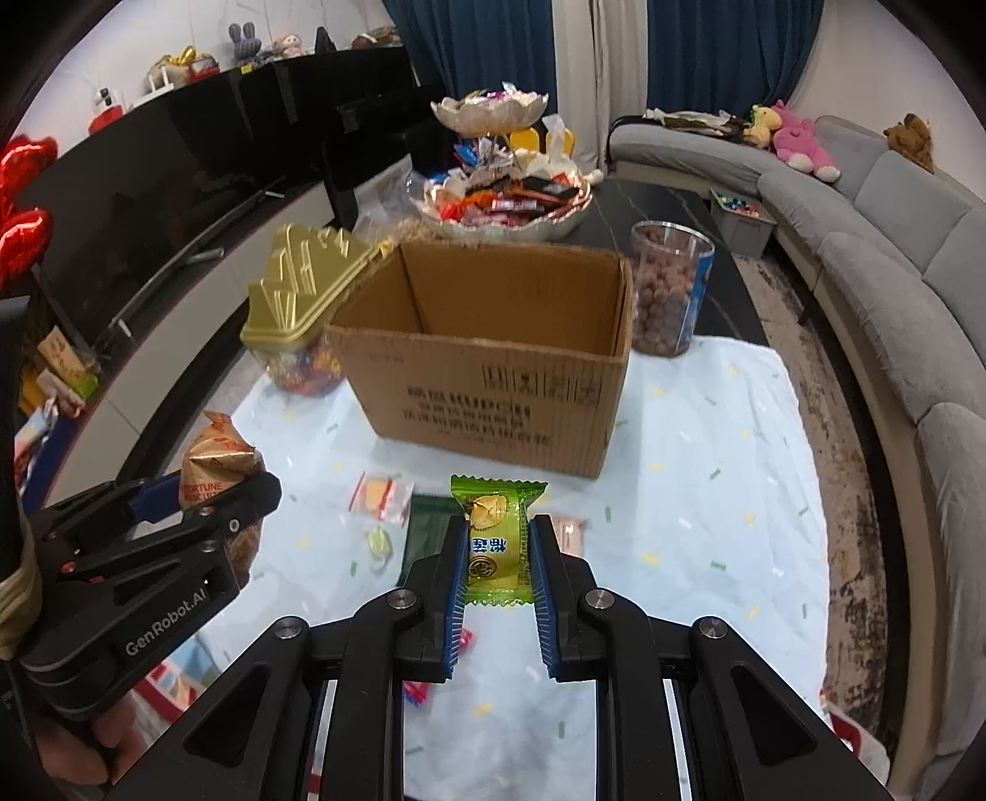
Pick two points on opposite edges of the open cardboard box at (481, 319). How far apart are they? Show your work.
Actual size ~ 20.3 cm
Opposite edges: (457, 452), (495, 244)
Size in the image = sqrt((495 - 457)**2 + (452 - 244)**2) = 211 px
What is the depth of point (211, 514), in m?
0.104
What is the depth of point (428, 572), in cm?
8.5
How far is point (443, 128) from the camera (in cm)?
186.8
